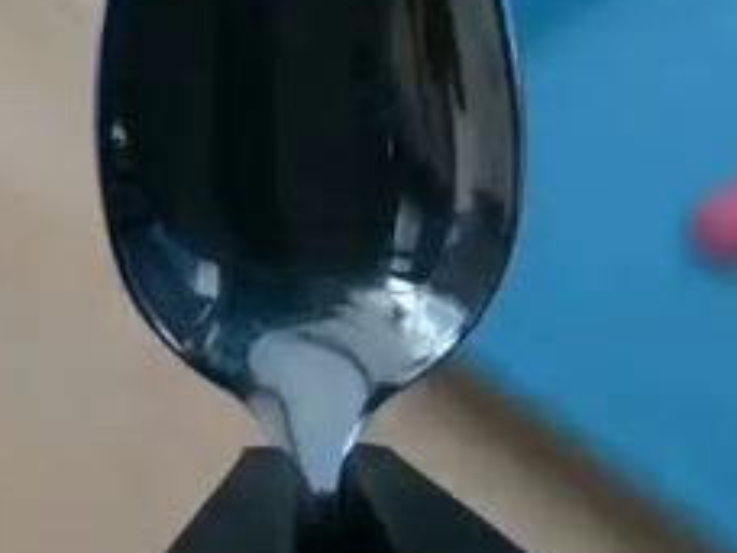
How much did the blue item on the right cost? I can't tell what the blue item cost from a photo.
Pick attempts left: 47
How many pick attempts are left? There are 47 pick attempts left.
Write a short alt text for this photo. A shiny spoon held upright by dark gripper fingers, with a blurry tan and blue background.
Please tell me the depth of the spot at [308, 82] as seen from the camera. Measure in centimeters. approximately 11 centimetres
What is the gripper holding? A shiny metal spoon
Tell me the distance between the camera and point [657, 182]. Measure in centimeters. approximately 28 centimetres
